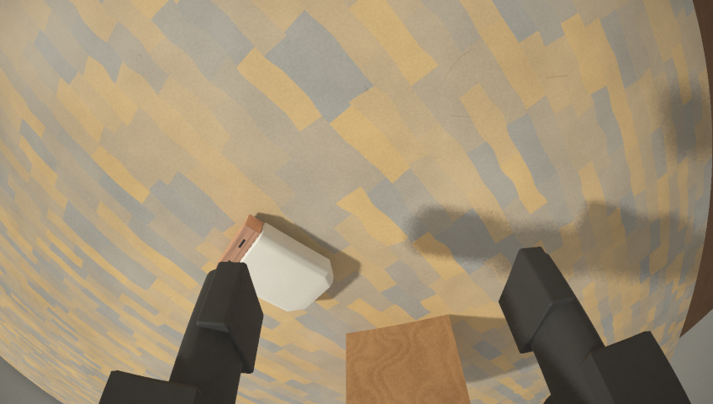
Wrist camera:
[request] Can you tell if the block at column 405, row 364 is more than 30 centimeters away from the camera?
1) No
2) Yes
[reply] 1
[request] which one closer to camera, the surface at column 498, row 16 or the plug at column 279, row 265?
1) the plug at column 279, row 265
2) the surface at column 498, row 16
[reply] 2
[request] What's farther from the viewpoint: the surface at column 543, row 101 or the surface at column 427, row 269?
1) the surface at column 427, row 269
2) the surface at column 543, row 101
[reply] 1
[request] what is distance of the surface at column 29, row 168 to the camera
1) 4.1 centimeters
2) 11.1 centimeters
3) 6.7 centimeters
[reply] 2
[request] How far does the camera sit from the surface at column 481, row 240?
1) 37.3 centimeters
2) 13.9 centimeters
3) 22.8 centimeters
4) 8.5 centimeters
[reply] 2
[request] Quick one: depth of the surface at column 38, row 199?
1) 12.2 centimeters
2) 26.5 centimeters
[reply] 1
